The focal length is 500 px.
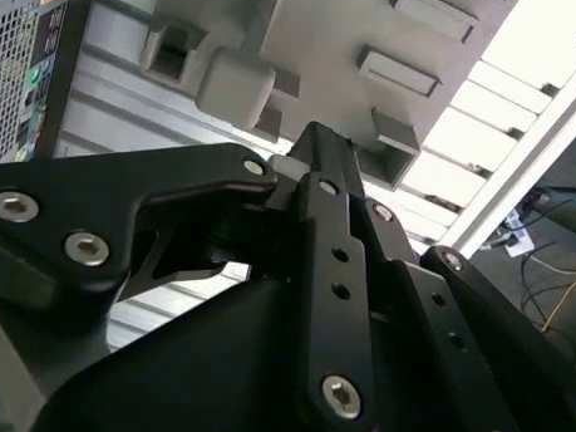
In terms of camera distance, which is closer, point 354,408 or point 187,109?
point 354,408

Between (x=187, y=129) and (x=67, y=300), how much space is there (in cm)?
33.1

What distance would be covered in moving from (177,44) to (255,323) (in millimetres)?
292

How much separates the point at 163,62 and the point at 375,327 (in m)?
0.277

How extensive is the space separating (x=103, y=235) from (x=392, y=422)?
0.052m

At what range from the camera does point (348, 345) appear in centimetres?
7.5

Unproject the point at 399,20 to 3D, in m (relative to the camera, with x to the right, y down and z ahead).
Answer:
(0.074, -0.130, 0.322)

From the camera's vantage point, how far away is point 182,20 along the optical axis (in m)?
0.330

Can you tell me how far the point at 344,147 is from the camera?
6.31 inches

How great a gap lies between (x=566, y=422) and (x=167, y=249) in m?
0.082

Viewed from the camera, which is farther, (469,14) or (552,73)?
(552,73)

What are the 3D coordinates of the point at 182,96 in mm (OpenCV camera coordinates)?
(-80, -91, 370)

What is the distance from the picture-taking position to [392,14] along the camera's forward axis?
32.0cm

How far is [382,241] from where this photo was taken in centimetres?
11.5

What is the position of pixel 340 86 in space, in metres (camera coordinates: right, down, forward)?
(0.038, -0.093, 0.351)

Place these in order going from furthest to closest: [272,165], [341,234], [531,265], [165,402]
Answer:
[531,265] > [272,165] > [341,234] > [165,402]

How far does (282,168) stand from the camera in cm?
13.4

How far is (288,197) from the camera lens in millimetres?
121

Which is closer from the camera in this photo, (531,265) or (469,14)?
(469,14)

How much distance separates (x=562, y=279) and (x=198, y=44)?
154.4 cm

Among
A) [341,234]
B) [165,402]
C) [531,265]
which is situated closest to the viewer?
[165,402]

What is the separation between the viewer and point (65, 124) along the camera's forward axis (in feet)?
1.272

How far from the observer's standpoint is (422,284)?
100 mm
